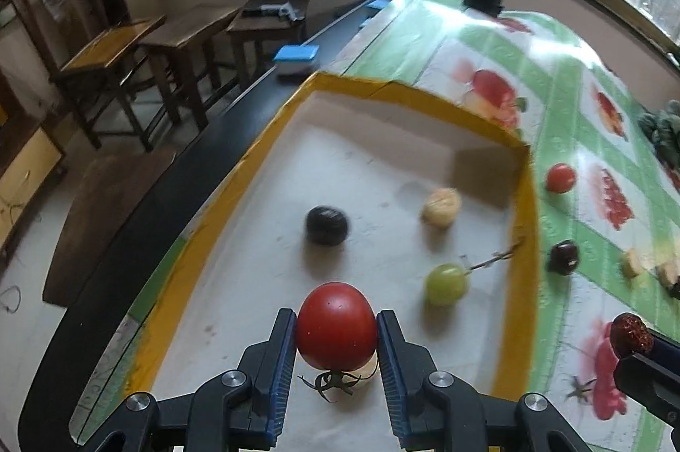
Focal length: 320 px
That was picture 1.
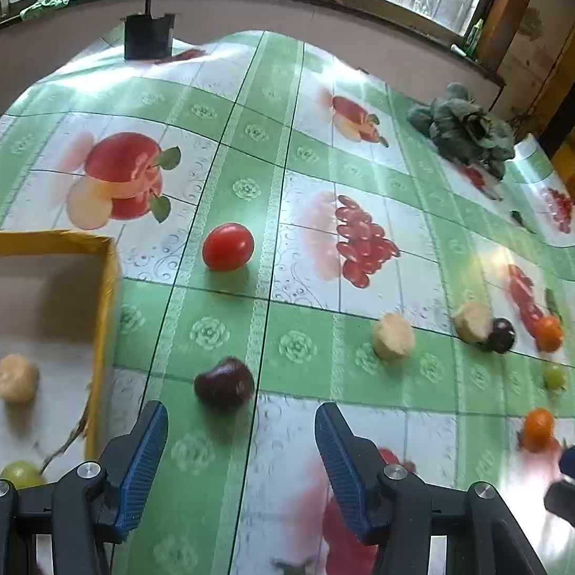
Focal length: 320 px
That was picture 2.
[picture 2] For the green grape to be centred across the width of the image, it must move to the right.
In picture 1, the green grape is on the right.
